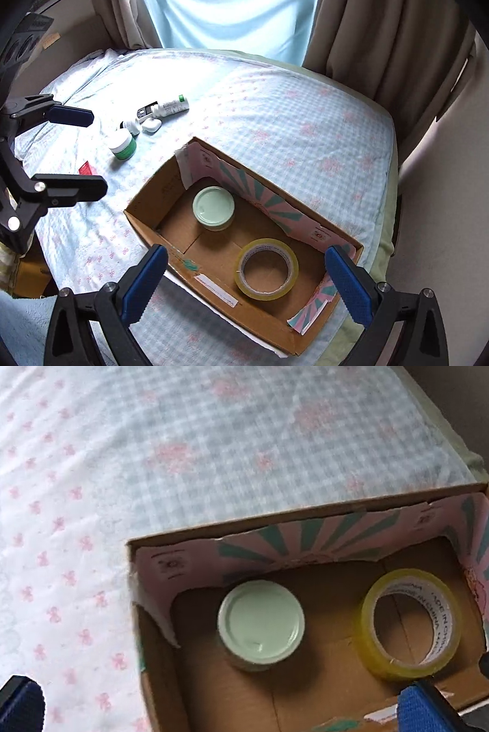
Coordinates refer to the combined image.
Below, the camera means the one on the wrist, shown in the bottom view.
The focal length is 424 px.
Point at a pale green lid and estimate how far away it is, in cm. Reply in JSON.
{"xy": [260, 623], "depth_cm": 33.4}
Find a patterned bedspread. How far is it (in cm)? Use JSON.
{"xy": [155, 417], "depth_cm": 46.6}
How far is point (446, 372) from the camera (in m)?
0.637
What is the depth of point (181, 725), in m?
0.305
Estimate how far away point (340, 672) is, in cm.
35.8
